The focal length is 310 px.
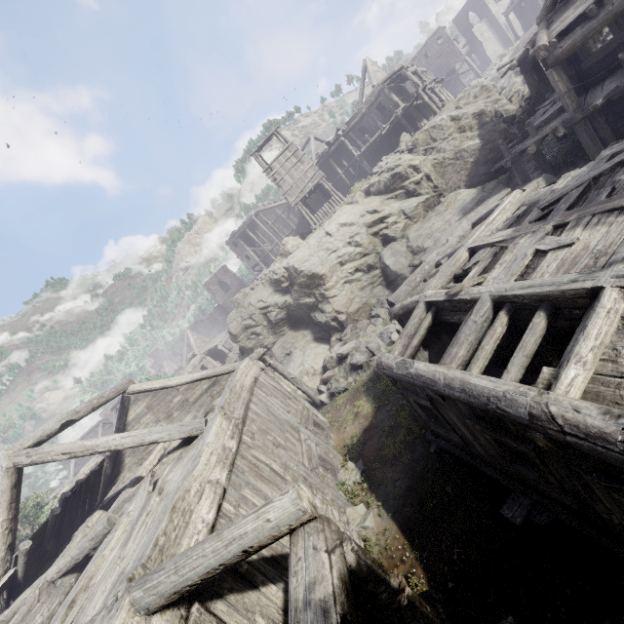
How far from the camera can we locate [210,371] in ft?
42.0

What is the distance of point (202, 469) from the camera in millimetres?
6328

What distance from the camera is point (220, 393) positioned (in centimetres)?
1294

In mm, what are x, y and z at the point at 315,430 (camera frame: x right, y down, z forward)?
(135, 4690, 12352)

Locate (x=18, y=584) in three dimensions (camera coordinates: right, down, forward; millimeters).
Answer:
(-8494, 7875, 9016)

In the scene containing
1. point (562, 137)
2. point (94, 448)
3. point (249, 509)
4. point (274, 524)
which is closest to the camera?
point (274, 524)

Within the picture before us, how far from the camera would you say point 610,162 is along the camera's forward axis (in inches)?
269

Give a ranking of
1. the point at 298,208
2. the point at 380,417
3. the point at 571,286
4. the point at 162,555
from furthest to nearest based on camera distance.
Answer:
the point at 298,208 > the point at 380,417 > the point at 571,286 > the point at 162,555

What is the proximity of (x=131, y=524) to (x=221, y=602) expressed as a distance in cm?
318

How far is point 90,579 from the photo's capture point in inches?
226

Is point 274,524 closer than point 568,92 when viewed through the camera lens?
Yes

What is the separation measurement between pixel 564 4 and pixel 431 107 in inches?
571

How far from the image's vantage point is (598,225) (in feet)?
18.4

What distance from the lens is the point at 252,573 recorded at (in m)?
5.20

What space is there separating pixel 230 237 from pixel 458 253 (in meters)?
44.2

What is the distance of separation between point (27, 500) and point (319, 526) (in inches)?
877

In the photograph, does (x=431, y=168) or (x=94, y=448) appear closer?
(x=94, y=448)

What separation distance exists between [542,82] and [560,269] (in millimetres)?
19977

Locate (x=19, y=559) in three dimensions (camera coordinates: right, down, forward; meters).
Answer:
(-8.28, 7.01, 8.85)

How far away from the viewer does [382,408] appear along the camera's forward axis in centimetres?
1228

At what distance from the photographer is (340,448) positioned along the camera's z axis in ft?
40.2

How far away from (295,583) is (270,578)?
3114 mm

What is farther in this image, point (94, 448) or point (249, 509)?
point (94, 448)
